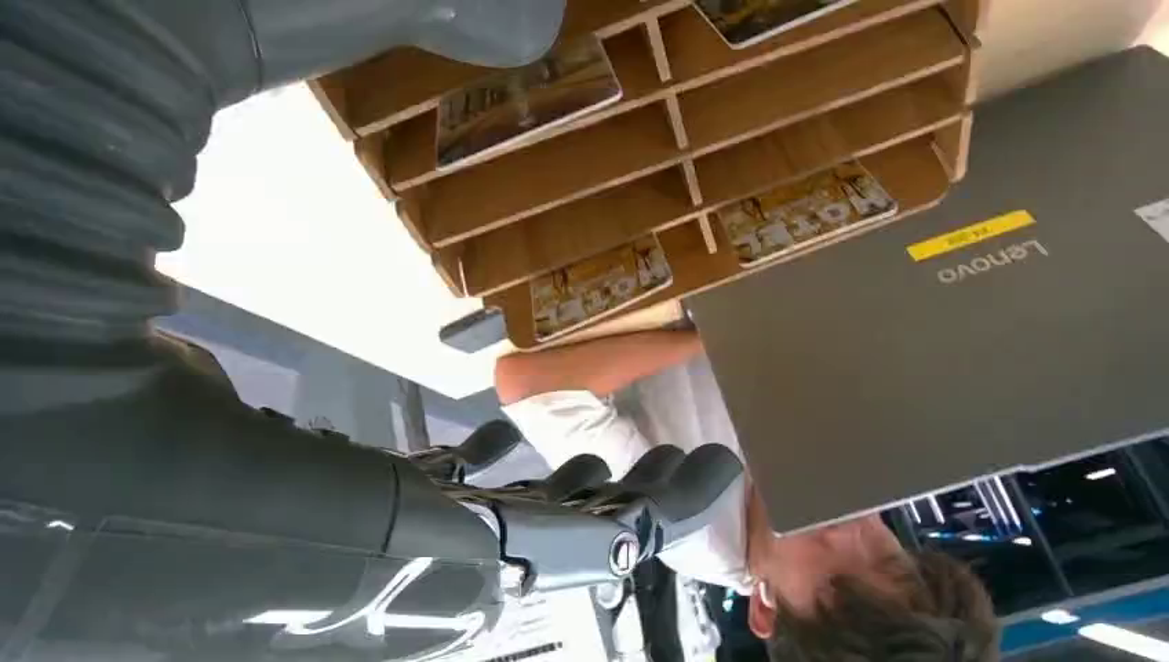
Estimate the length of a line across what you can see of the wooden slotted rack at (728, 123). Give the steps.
Actual size ≈ 20.5 cm
Edges: (401, 219), (978, 27)
Apparent size = √((978 - 401)² + (219 - 27)²) = 608 px
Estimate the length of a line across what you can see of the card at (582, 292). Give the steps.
Actual size ≈ 5.4 cm
Edges: (533, 312), (665, 260)
Apparent size = √((665 - 533)² + (312 - 260)²) = 142 px
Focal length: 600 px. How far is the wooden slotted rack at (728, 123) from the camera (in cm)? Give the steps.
Depth = focal length × actual size / apparent size = 600 × 20.5 / 608 = 20.2 cm
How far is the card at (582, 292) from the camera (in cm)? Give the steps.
Depth = focal length × actual size / apparent size = 600 × 5.4 / 142 = 22.8 cm
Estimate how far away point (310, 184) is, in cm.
33.6
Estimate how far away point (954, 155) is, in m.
0.226
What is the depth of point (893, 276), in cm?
36.7
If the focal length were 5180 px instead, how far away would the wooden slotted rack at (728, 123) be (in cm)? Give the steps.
Depth = focal length × actual size / apparent size = 5180 × 20.5 / 608 = 174.7 cm
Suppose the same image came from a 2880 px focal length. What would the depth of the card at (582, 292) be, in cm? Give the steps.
Depth = focal length × actual size / apparent size = 2880 × 5.4 / 142 = 109.5 cm
